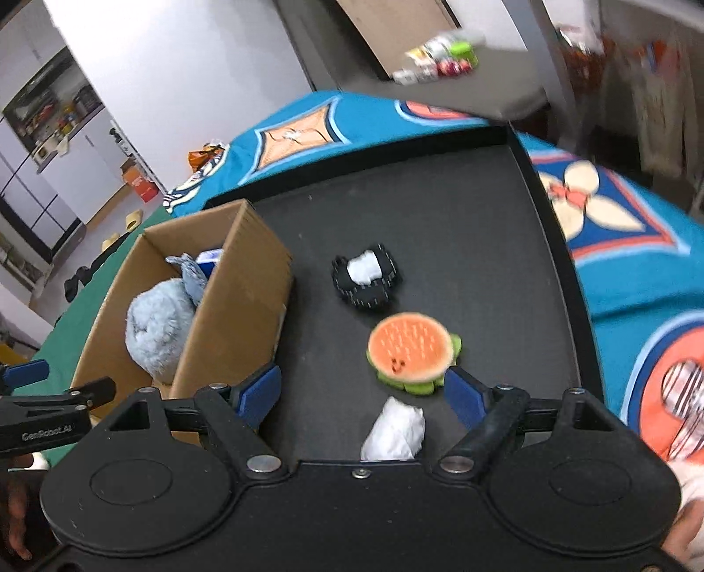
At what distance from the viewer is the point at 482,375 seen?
0.653 feet

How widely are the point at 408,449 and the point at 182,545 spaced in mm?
143

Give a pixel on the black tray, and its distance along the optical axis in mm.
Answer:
[440, 185], 303 mm

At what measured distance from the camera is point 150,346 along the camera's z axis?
0.723 feet

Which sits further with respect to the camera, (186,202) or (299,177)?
(186,202)

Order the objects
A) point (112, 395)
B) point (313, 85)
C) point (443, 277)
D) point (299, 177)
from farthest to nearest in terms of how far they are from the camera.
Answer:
1. point (313, 85)
2. point (299, 177)
3. point (443, 277)
4. point (112, 395)

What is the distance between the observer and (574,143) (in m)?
0.499

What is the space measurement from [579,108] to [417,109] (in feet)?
1.057

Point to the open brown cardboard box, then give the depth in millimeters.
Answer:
(247,308), 214 millimeters

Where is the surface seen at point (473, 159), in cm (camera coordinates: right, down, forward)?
(11.5, -13.4, 30.7)

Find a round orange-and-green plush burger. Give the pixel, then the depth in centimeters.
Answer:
[412, 348], 19.5 centimeters

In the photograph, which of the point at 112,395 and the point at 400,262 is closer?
the point at 112,395

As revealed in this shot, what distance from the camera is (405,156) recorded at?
0.331m

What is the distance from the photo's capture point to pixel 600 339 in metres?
0.186

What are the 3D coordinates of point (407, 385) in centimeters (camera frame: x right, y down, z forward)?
(2.8, 5.8, 19.4)

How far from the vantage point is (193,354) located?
0.165m

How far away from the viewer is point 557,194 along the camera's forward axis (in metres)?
0.255

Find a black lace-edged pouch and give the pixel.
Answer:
(365, 280)

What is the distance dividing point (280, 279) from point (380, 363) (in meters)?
0.108

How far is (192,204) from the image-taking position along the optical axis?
471 mm

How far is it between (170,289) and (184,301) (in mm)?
18
